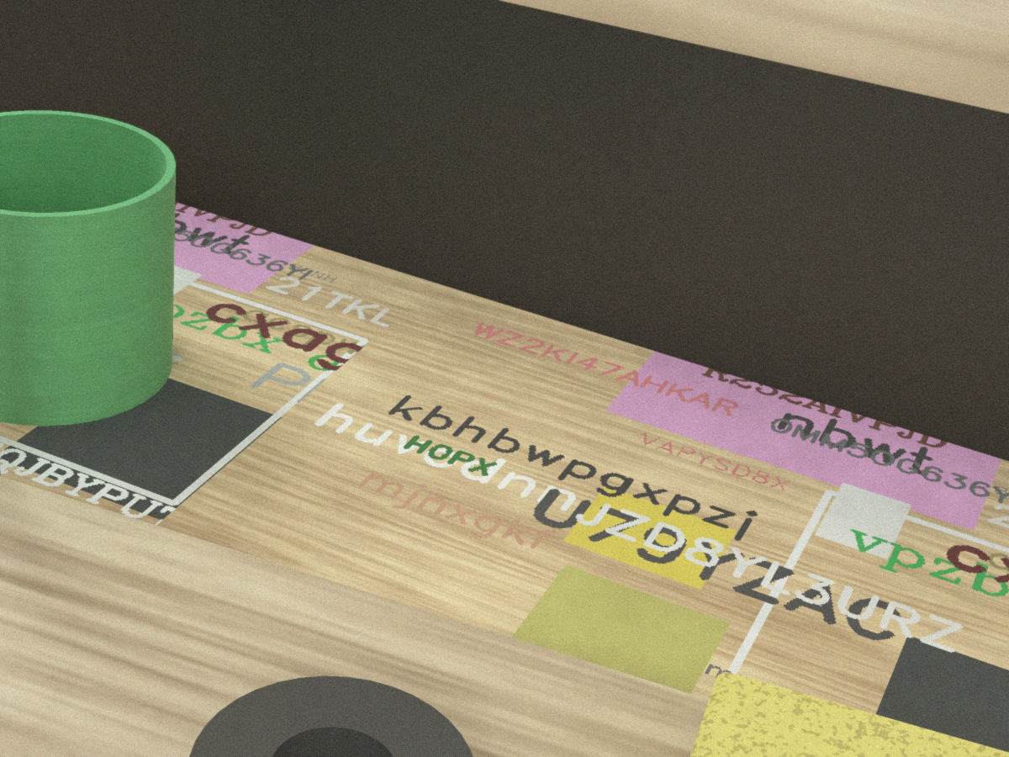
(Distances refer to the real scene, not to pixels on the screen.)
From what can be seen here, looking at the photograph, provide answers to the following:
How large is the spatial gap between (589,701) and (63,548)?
166mm

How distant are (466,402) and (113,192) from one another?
0.500 feet

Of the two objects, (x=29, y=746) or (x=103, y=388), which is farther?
(x=103, y=388)

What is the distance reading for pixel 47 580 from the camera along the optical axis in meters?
0.510

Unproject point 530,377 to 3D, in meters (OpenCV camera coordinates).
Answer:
(0.010, 0.000, 0.664)

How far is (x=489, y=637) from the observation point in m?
0.510

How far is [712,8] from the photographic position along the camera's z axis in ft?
0.765

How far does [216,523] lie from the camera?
560mm

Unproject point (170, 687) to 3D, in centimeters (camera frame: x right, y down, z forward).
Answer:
(-9.2, 8.5, 47.6)

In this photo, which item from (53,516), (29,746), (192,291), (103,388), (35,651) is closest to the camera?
(29,746)

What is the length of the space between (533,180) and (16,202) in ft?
0.646

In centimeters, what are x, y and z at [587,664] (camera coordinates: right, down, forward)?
(2.4, 8.3, 50.4)

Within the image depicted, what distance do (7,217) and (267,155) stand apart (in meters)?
0.188

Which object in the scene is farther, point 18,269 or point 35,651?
point 18,269

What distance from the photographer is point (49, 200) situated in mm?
647

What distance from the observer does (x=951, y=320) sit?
0.635 metres

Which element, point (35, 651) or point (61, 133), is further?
point (61, 133)

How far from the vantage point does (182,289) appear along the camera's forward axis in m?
0.693

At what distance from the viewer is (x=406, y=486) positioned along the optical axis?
1.938 ft

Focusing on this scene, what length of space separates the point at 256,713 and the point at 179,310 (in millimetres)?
268

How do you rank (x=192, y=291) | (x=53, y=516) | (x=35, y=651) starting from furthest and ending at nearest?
(x=192, y=291) → (x=53, y=516) → (x=35, y=651)

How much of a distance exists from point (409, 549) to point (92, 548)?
101 millimetres

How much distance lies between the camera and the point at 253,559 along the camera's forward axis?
52.9cm
